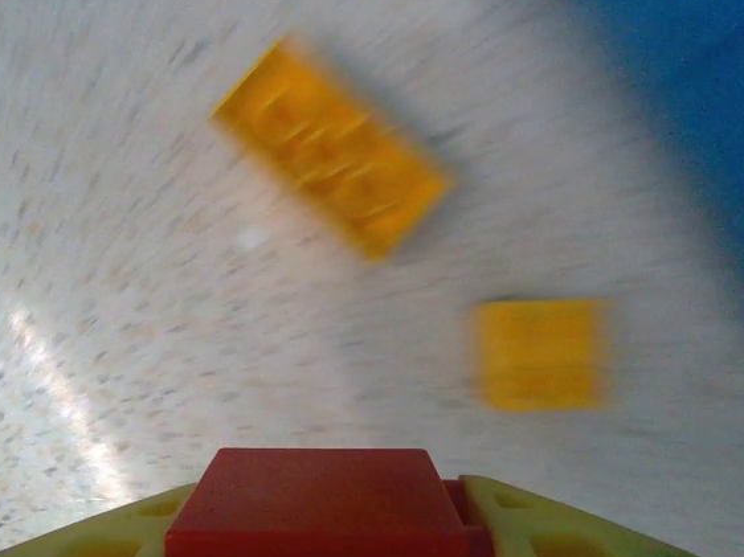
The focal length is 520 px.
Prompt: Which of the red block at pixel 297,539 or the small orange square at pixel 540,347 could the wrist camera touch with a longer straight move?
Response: The small orange square

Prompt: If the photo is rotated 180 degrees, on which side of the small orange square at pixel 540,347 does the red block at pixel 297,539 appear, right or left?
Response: Right

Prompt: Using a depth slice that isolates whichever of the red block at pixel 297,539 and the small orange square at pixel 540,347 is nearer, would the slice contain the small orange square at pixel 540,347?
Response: No

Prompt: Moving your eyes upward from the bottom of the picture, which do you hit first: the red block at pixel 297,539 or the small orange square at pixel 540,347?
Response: The red block

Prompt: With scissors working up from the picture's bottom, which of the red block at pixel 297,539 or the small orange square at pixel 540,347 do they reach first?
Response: The red block

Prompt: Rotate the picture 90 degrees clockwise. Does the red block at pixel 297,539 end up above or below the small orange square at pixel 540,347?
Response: Above

